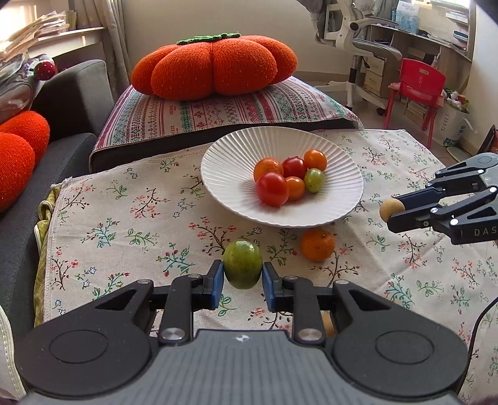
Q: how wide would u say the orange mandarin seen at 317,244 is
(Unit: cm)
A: 3.7cm.
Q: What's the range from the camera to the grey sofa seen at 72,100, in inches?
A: 15.2in.
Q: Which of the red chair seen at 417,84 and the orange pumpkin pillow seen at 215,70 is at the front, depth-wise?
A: The orange pumpkin pillow.
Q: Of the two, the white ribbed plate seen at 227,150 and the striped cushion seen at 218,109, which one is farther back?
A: The striped cushion.
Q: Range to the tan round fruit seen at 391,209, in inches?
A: 7.2in.
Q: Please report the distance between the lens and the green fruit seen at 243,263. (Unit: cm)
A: 14.4cm.
